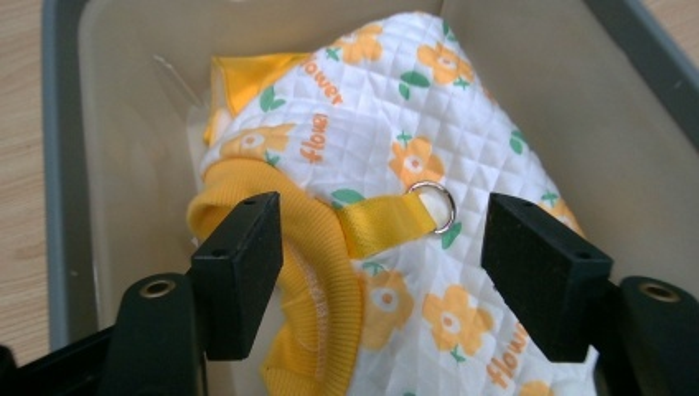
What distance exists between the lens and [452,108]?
16.1 cm

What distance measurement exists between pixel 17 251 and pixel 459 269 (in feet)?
0.75

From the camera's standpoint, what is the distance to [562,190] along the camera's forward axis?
172mm

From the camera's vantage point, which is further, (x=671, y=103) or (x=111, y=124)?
(x=111, y=124)

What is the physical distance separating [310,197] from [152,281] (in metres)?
0.07

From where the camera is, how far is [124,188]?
13.2 centimetres

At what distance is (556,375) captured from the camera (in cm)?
13.1

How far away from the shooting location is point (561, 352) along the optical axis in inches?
2.83

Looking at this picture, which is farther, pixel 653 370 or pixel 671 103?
pixel 671 103

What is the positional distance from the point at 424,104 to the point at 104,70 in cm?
13.5

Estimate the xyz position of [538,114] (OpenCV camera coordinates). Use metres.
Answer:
(0.092, -0.041, 0.173)

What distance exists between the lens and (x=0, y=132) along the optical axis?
21.5cm

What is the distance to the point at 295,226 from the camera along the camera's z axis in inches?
5.21

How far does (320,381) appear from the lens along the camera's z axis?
119 millimetres

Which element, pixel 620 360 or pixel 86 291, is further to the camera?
pixel 86 291

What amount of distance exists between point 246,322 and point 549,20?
165 mm

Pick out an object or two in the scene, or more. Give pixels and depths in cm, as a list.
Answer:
- grey bin [124,124]: 14.6 cm
- white quilted garment [388,124]: 17.0 cm

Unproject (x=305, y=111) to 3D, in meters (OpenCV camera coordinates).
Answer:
(-0.020, -0.039, 0.160)
